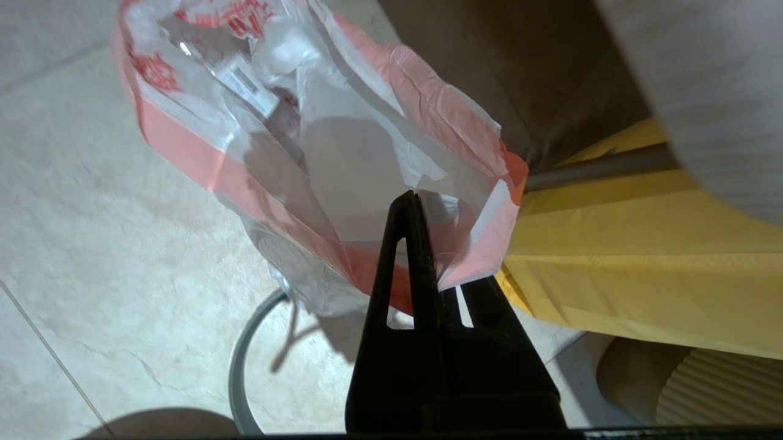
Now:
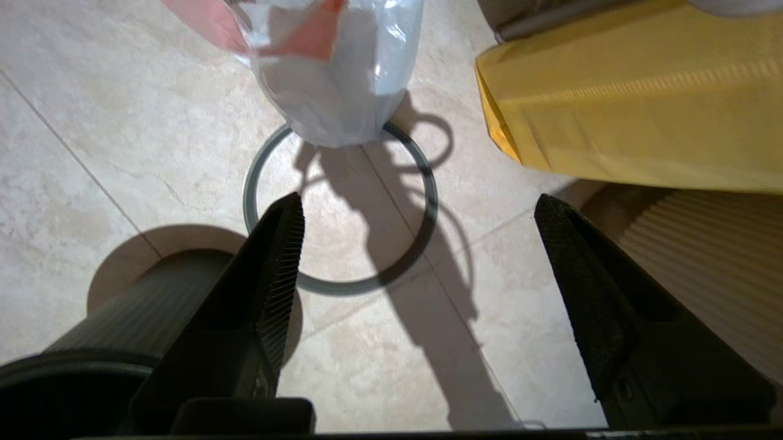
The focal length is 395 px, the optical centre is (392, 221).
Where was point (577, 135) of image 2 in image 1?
[598, 298]
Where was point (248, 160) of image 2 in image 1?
[237, 329]
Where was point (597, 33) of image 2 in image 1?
[605, 202]
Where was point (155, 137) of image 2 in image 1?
[136, 311]
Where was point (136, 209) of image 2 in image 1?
[103, 394]
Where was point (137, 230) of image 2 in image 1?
[100, 420]
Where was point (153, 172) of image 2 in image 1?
[130, 349]
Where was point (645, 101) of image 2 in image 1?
[676, 275]
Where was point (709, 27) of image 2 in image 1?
[737, 211]
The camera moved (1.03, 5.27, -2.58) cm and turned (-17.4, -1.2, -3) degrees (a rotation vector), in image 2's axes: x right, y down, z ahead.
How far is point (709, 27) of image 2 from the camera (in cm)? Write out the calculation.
Same point in image 1: (737, 211)
Lens distortion: small
With the camera's turn undone = (737, 211) rotated by (17.4, 1.2, 3) degrees = (773, 105)
Disparity in y = 105 - 27 = 78 px
Pixels from centre = 105 - 221 = -116 px
Depth = (focal length * move down - pixels from centre * move ahead) / disparity = (395 * 5.27 - (-116) * (-2.58)) / 78 = (2081.65 - 299.28) / 78 = 1782.37 / 78 = 22.9 cm
